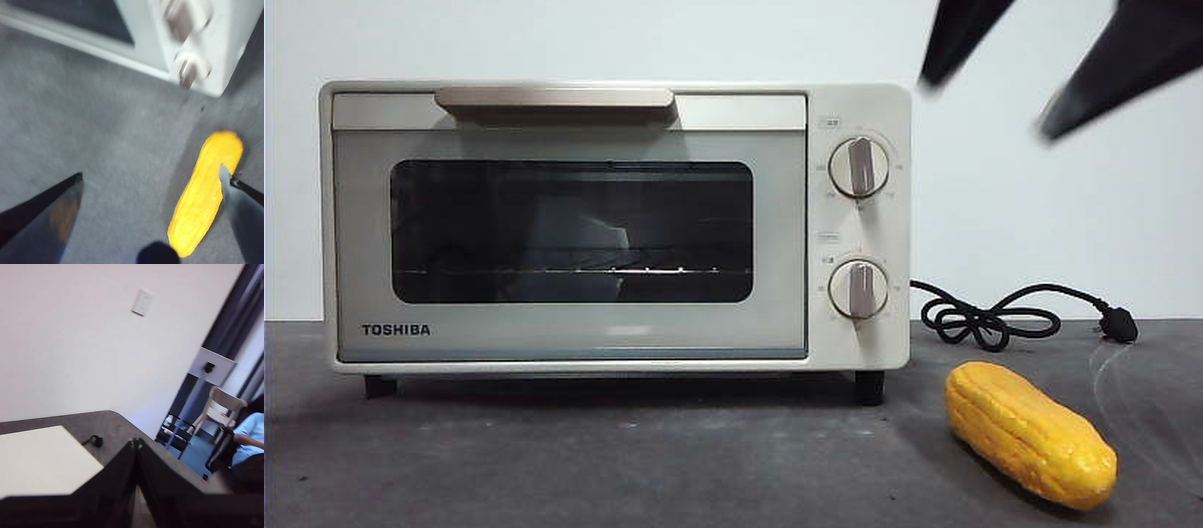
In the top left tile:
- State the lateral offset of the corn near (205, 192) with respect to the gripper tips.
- Right by 5.0 centimeters.
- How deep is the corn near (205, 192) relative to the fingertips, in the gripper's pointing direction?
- Approximately 8.9 centimeters.
